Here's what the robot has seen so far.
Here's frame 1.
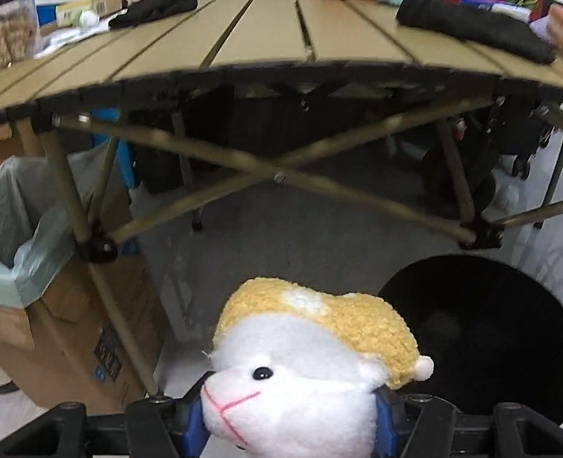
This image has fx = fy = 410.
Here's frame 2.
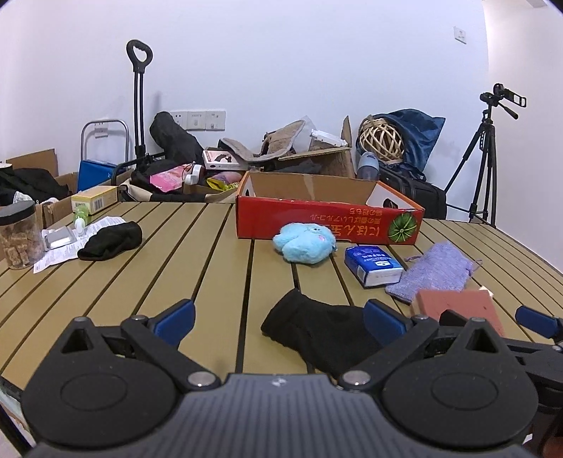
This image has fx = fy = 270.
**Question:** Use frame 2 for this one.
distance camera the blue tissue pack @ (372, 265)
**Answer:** About 31.3 centimeters.

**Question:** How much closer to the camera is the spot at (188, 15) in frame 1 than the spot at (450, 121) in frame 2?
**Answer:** 66.1 centimeters.

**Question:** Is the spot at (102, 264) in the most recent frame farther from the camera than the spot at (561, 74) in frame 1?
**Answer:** Yes.

